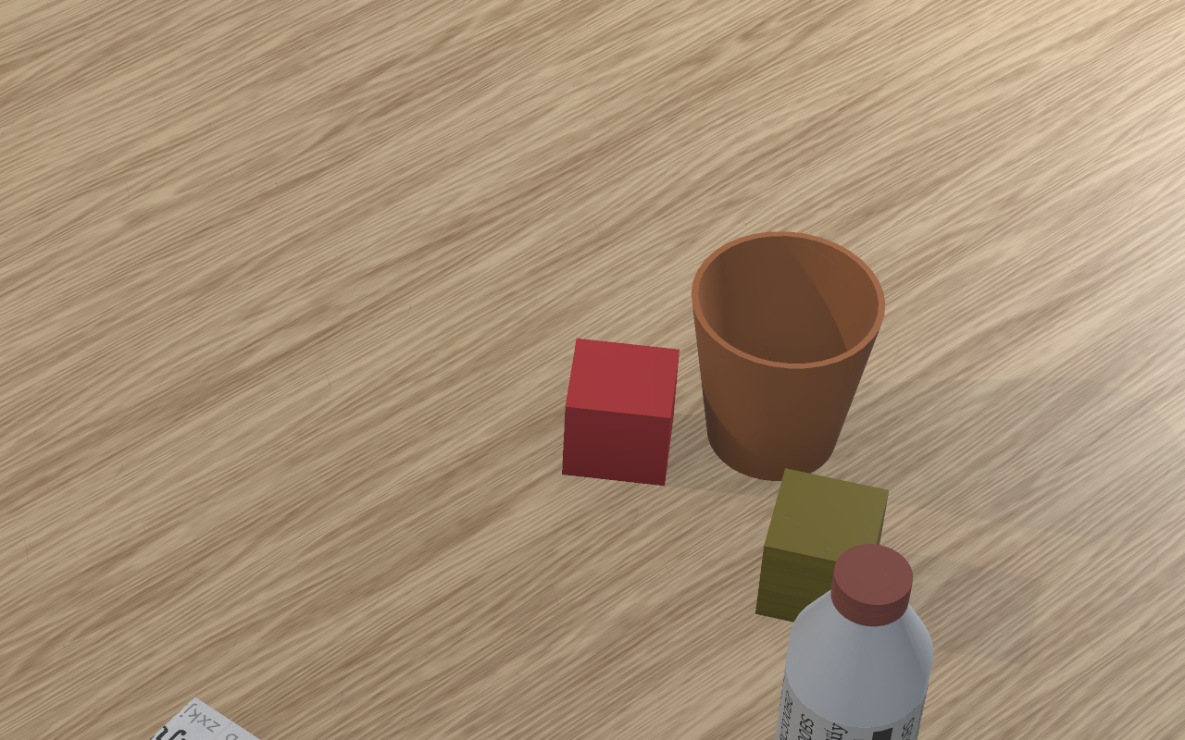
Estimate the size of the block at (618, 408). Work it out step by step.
Physical size ≈ 6.2 cm
Edge pixels: (611, 480), (626, 344)
Size in pixels = √((626 − 611)² + (480 − 344)²) = 137 px
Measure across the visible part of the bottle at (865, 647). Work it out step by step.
Physical size ≈ 5.5 cm
Edge pixels: (790, 636), (932, 657)
Size in pixels = √((932 − 790)² + (657 − 636)²) = 144 px
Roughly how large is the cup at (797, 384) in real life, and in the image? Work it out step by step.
Physical size ≈ 11.1 cm
Edge pixels: (780, 231), (808, 473)
Size in pixels = √((808 − 780)² + (473 − 231)²) = 244 px
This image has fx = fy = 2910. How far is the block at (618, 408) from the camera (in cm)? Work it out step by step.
Distance from the camera = focal length × physical size ÷ size in pixels = 2910 × 6.2 ÷ 137 = 131.7 cm
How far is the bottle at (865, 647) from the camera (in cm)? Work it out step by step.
Distance from the camera = focal length × physical size ÷ size in pixels = 2910 × 5.5 ÷ 144 = 111.1 cm
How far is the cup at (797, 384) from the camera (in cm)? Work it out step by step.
Distance from the camera = focal length × physical size ÷ size in pixels = 2910 × 11.1 ÷ 244 = 132.4 cm
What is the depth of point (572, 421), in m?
1.301
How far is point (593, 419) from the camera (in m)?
1.298
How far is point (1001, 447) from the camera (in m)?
1.350
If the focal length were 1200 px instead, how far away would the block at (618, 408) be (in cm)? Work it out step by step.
Distance from the camera = focal length × physical size ÷ size in pixels = 1200 × 6.2 ÷ 137 = 54.3 cm
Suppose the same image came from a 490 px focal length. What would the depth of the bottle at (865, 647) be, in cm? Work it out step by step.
Distance from the camera = focal length × physical size ÷ size in pixels = 490 × 5.5 ÷ 144 = 18.7 cm
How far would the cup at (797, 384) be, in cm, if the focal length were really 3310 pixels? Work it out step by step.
Distance from the camera = focal length × physical size ÷ size in pixels = 3310 × 11.1 ÷ 244 = 150.6 cm
